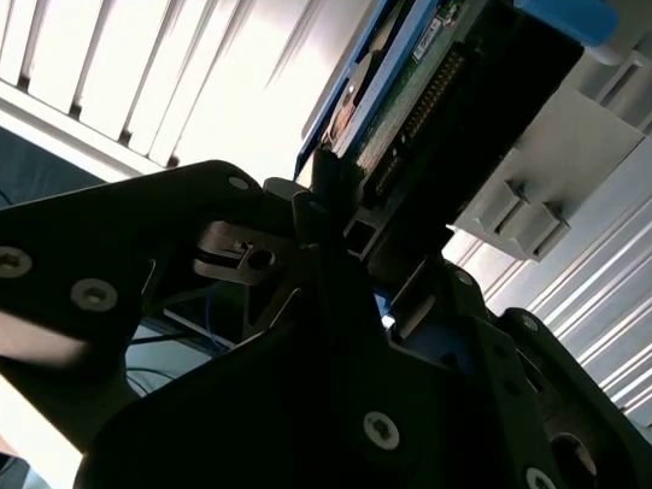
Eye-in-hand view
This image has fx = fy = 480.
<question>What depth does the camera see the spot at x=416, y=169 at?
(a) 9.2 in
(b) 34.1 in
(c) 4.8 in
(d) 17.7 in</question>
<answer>c</answer>
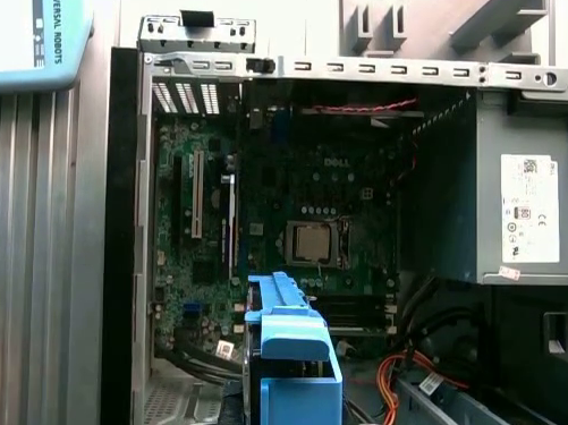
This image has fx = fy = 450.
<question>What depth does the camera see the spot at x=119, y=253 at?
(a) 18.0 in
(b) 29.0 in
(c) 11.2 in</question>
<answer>c</answer>
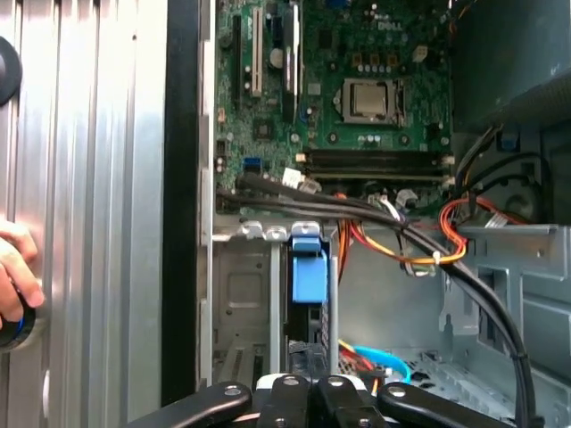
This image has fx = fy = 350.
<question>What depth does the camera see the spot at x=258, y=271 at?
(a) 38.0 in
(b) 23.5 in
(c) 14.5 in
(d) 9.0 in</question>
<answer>c</answer>
